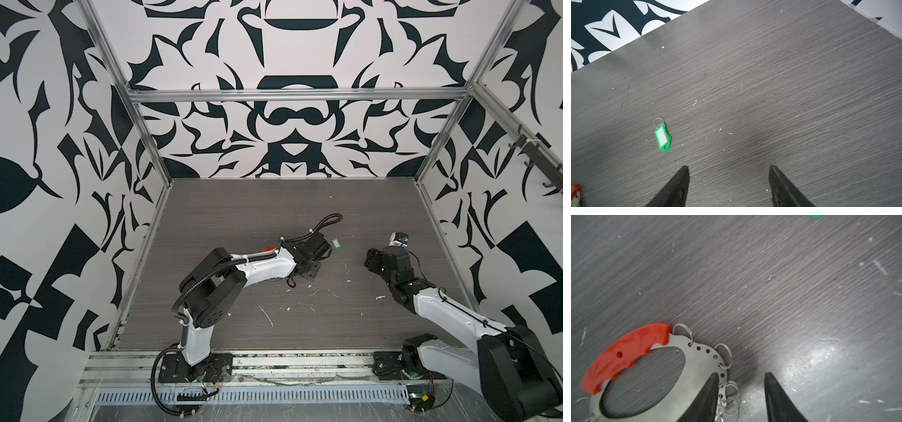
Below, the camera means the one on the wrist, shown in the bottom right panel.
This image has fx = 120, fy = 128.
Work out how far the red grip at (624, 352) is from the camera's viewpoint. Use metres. 0.120 m
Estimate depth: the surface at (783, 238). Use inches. 4.4 in
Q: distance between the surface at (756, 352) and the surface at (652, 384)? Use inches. 4.6 in
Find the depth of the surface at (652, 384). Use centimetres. 12.4 cm
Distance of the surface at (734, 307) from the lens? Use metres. 0.116 m
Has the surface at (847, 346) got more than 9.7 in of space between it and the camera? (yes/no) No
